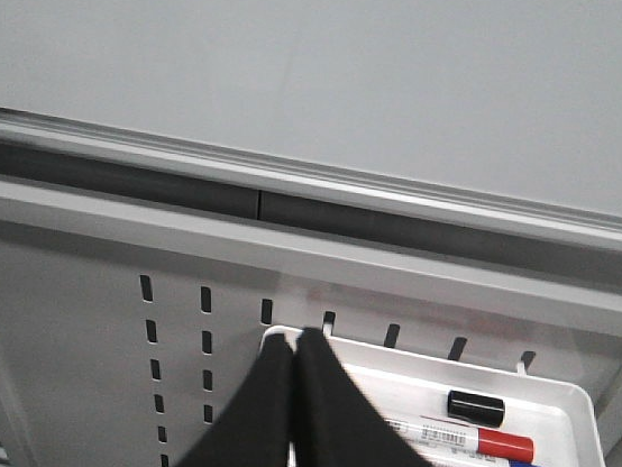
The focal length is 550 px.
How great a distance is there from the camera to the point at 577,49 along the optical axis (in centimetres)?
22.3

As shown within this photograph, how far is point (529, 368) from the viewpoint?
0.352 meters

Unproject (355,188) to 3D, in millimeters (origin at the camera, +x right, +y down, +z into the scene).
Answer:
(22, -23, 276)

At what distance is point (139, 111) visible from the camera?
27.1 centimetres

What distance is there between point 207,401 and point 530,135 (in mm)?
304

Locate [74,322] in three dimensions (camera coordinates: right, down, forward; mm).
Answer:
(-168, 63, 390)

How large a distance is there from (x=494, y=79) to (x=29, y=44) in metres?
0.213

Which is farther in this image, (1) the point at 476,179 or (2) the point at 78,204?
(2) the point at 78,204

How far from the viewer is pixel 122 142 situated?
282 mm

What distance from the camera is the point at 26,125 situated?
0.935ft

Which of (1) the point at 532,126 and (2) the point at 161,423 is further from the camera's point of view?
(2) the point at 161,423

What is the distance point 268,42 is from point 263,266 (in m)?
0.128

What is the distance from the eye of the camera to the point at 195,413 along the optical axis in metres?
0.436

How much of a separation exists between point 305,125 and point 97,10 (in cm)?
10.6

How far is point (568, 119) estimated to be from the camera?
24.2 centimetres

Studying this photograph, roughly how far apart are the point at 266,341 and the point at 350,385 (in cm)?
2.4

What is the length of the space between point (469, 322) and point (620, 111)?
0.482ft

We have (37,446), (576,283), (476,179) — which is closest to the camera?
(476,179)

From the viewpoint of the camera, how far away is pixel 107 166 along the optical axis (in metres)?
0.297

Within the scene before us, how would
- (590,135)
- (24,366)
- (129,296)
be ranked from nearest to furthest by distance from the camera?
(590,135) < (129,296) < (24,366)

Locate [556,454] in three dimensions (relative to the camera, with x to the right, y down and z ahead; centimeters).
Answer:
(14.1, 12.7, 32.5)

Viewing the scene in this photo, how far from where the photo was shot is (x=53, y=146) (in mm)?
286

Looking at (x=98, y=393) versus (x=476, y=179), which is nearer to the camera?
(x=476, y=179)
